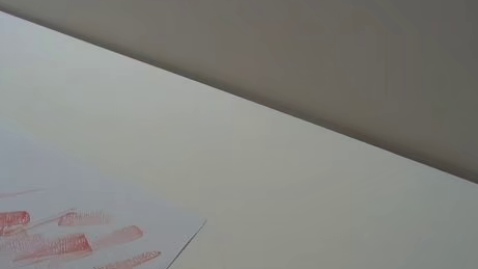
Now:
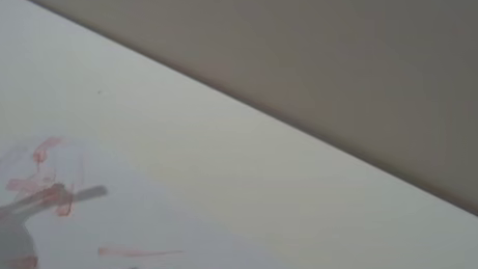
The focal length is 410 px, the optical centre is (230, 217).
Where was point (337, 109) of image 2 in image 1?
[201, 44]
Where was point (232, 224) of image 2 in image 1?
[95, 161]
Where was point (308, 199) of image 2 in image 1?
[174, 132]
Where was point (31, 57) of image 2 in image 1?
out of view
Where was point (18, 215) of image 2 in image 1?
out of view
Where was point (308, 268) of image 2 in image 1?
[167, 191]
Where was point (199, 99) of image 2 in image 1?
[73, 52]
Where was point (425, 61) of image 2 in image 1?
out of view
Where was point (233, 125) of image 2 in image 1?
[106, 72]
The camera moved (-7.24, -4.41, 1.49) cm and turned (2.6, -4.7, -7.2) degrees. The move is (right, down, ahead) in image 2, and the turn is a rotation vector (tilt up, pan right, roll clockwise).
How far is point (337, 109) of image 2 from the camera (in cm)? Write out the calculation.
Match in image 1: (201, 44)
Lens distortion: small
Corrected for the turn = (201, 44) rotated by (-2.6, 4.7, 7.2) degrees = (255, 65)
Shift in x = 255 - 337 = -82 px
Pixels from centre = 255 - 230 = 25 px
Depth = (focal length · move right - pixels from centre · move ahead) / shift = (410 · (-7.24) - 25 · 1.49) / (-82) = (-2968.4 - 37.25) / (-82) = -3005.65 / (-82) = 36.7 cm
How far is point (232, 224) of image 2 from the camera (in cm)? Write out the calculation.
Match in image 1: (95, 161)
Lens distortion: small
Corrected for the turn = (95, 161) rotated by (-2.6, 4.7, 7.2) degrees = (139, 167)
Shift in x = 139 - 232 = -93 px
Pixels from centre = 139 - 230 = -91 px
Depth = (focal length · move right - pixels from centre · move ahead) / shift = (410 · (-7.24) - (-91) · 1.49) / (-93) = (-2968.4 - (-135.59)) / (-93) = -2832.81 / (-93) = 30.5 cm
